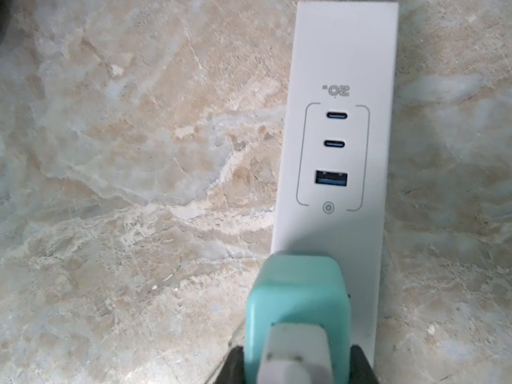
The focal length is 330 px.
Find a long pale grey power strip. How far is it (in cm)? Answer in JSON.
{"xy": [339, 106], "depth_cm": 13.3}
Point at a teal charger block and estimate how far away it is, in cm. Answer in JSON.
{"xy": [300, 293], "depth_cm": 7.9}
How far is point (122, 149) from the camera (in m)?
0.179
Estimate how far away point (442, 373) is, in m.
0.145
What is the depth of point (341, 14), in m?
0.137
